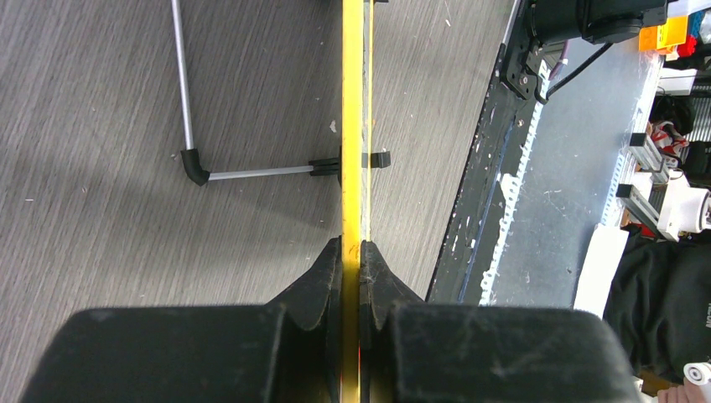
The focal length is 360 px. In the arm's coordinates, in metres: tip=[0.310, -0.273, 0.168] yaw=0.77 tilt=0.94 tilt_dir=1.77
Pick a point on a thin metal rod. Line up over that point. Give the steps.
Thin metal rod: pixel (186, 119)
Where the gripper would land: (231, 207)
Gap right in the picture ≈ -0.030 m
Gap up in the picture ≈ 0.062 m
Picture right, in the arm's axes = (cos(yaw), sin(yaw)) = (cos(0.77), sin(0.77)) = (0.718, 0.696)
Picture up, in the arm's axes = (-sin(yaw), cos(yaw)) = (-0.696, 0.718)
Move = gap right × picture right + gap up × picture up = -0.030 × (0.718, 0.696) + 0.062 × (-0.696, 0.718) = (-0.065, 0.024) m
New position = tip + move = (0.310, -0.273) + (-0.065, 0.024) = (0.245, -0.249) m
Distance to move = √((-0.065)² + 0.024²) = 0.069 m
Lined up already (within 0.02 m)? 0.069 ≥ 0.02, so no
